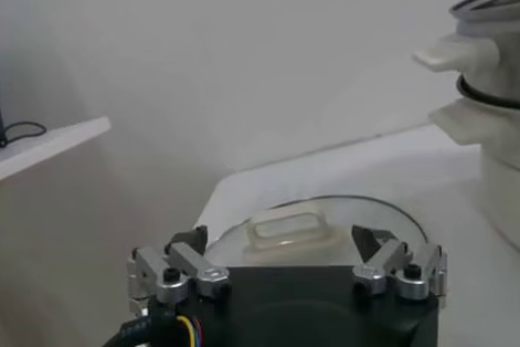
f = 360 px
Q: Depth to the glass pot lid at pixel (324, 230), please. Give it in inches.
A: Approximately 15.5 inches
